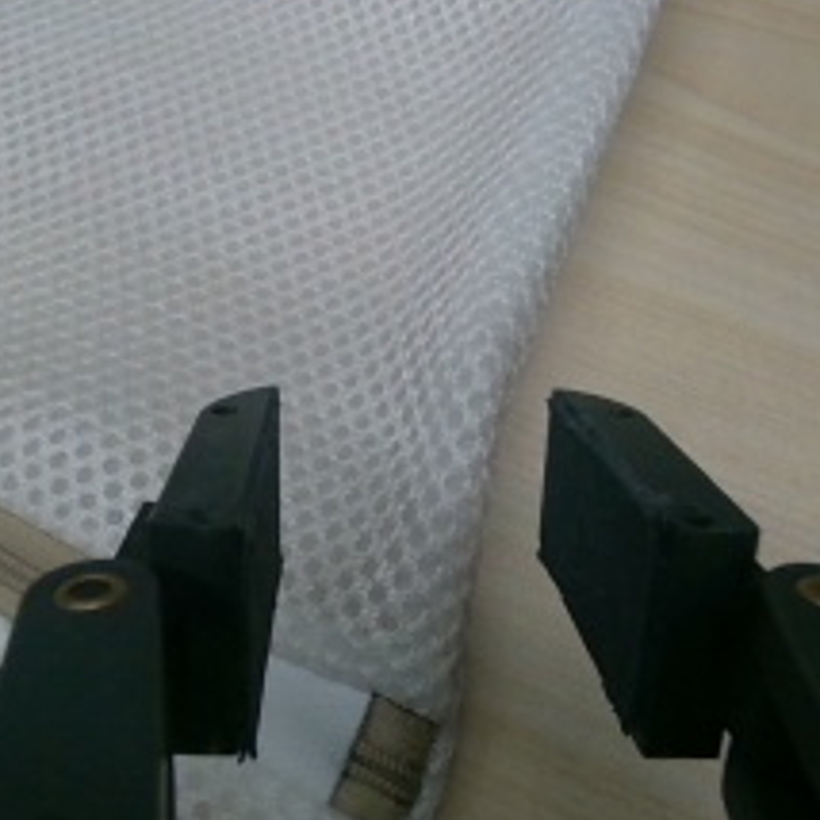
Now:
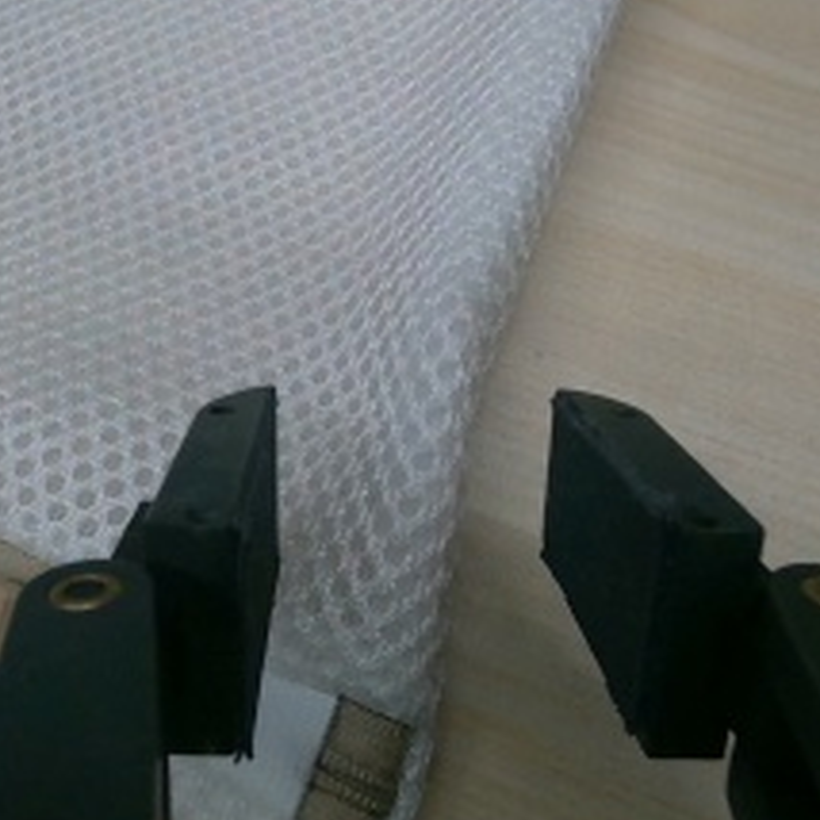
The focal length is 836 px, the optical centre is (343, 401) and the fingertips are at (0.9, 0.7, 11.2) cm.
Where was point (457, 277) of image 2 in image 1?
[486, 318]
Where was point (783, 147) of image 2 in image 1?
[776, 213]
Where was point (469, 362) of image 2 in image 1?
[495, 394]
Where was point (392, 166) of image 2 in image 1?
[424, 214]
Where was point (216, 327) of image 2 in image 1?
[259, 353]
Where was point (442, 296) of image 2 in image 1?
[473, 334]
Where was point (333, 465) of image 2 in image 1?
[370, 483]
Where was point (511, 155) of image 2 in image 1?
[536, 210]
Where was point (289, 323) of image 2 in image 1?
[327, 353]
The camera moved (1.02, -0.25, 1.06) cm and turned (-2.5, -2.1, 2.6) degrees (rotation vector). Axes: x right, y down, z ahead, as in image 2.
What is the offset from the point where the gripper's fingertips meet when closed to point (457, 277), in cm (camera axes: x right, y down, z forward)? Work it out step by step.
In image 1: (486, 318)
Lens distortion: small
With the camera's turn undone = (486, 318) rotated by (2.5, 2.1, -2.6) degrees = (514, 273)
Parallax in x = 514 - 457 = 57 px
Pixels from centre = 514 - 343 = 171 px
Depth = (focal length * move right - pixels from centre * move ahead) / parallax = (836 * 1.02 - 171 * 1.06) / 57 = (852.72 - 181.26) / 57 = 671.46 / 57 = 11.8 cm
Right of the camera = (x - centre x) * depth / focal length = (457 - 343) * 11.8 / 836 = 1.6 cm
Down from the camera = (y - centre y) * depth / focal length = (277 - 401) * 11.8 / 836 = -1.8 cm
From the fingertips = (right, down, depth) - fingertips = (1.6, -1.8, 11.8) - (0.9, 0.7, 11.2) = (0.7, -2.5, 0.6) cm
Would the fingertips close on that exact spot? no
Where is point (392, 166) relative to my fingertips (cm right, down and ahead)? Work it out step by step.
In image 1: (424, 214)
Lens distortion: small
With the camera's turn undone = (424, 214) rotated by (2.5, 2.1, -2.6) degrees = (447, 170)
Parallax in x = 447 - 392 = 55 px
Pixels from centre = 447 - 343 = 104 px
Depth = (focal length * move right - pixels from centre * move ahead) / parallax = (836 * 1.02 - 104 * 1.06) / 55 = (852.72 - 110.24) / 55 = 742.48 / 55 = 13.5 cm
Right of the camera = (x - centre x) * depth / focal length = (392 - 343) * 13.5 / 836 = 0.8 cm
Down from the camera = (y - centre y) * depth / focal length = (166 - 401) * 13.5 / 836 = -3.8 cm
From the fingertips = (right, down, depth) - fingertips = (0.8, -3.8, 13.5) - (0.9, 0.7, 11.2) = (-0.1, -4.5, 2.3) cm
Would the fingertips close on that exact spot? no
